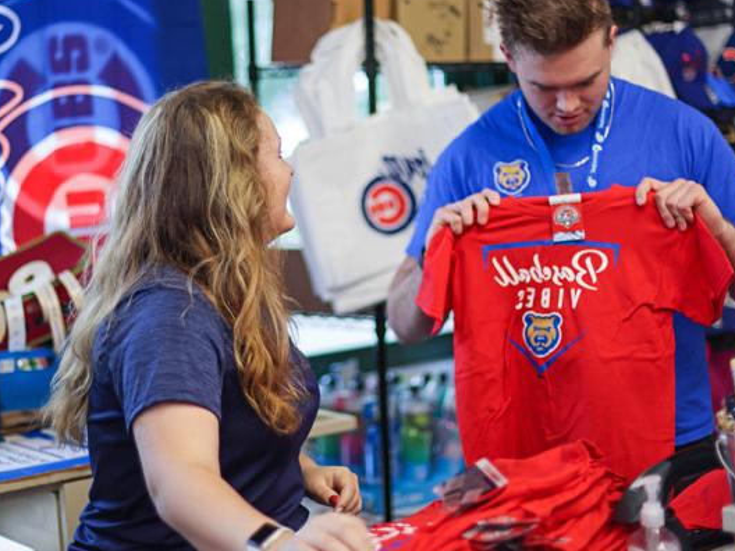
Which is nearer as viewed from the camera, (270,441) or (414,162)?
(270,441)

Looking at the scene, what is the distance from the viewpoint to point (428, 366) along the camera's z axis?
5.38 m

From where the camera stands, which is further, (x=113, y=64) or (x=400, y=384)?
(x=400, y=384)

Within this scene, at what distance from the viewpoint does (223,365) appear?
173 centimetres

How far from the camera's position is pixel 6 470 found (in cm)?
298

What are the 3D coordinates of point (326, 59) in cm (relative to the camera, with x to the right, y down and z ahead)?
(-13, -69, 400)

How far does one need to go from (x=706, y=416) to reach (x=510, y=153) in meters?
0.68

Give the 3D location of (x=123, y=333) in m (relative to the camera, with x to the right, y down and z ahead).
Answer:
(-0.33, 0.08, 1.70)

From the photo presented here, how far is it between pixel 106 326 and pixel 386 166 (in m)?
2.32

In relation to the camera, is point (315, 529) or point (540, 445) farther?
point (540, 445)

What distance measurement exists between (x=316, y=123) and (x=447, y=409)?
1605mm

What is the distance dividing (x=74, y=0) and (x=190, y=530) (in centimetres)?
283

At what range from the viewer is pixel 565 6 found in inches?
97.1

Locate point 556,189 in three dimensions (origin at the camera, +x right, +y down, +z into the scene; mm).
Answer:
(389, -177, 2592)

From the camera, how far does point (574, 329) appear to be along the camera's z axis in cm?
248

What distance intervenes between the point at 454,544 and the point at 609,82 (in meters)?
1.37

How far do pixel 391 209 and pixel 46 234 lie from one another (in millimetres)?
1090

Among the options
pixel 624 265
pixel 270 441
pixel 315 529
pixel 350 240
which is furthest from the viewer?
pixel 350 240

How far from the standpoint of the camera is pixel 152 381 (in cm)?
157

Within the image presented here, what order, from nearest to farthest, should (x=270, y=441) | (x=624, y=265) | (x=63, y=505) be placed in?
1. (x=270, y=441)
2. (x=624, y=265)
3. (x=63, y=505)

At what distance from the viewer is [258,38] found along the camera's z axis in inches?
178

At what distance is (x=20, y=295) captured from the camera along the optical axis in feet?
11.3

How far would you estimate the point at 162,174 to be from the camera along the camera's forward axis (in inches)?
71.7
